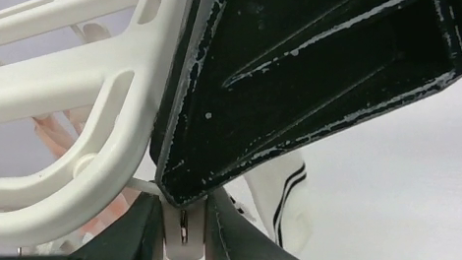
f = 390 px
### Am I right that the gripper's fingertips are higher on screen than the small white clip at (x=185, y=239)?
yes

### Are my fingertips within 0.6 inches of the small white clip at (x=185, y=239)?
no

